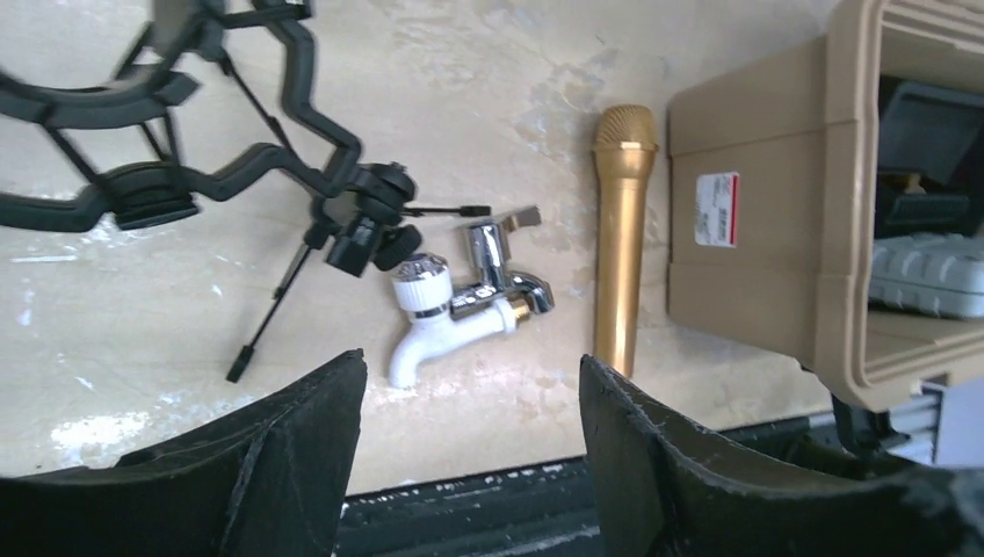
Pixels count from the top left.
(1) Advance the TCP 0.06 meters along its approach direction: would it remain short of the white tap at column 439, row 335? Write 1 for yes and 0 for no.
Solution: 1
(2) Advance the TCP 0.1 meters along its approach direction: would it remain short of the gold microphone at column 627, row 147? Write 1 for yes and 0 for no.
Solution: 1
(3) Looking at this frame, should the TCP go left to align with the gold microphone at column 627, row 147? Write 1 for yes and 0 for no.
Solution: 0
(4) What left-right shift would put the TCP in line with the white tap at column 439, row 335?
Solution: 32 millimeters left, more or less.
